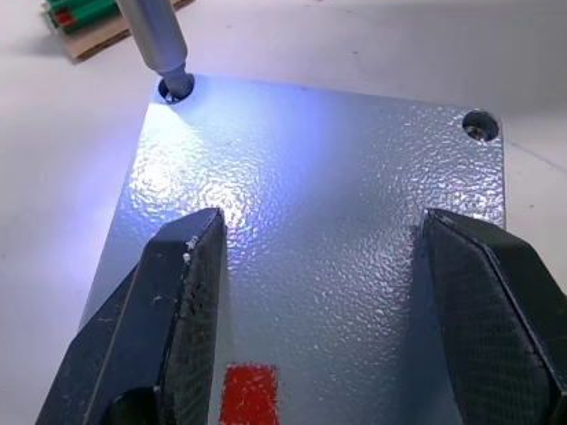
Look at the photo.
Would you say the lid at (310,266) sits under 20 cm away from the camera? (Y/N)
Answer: Y.
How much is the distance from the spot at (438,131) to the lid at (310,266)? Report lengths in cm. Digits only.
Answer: 4.1
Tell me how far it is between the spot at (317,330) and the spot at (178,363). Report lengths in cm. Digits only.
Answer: 3.7
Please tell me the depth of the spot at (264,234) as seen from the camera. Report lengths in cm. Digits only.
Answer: 10.4
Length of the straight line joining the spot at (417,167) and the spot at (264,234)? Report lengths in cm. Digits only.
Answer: 3.4
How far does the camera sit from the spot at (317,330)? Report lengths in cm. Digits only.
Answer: 9.7
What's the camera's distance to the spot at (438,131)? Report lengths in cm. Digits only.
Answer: 11.4
